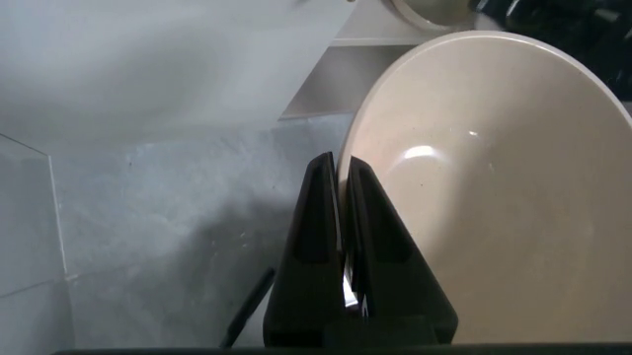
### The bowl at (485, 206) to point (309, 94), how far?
Approx. 59.5 cm

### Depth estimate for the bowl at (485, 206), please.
Approx. 17.9 cm

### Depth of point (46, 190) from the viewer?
Approx. 59.8 cm

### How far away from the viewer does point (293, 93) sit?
Approx. 50.8 cm

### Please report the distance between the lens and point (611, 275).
Approx. 14.3 cm

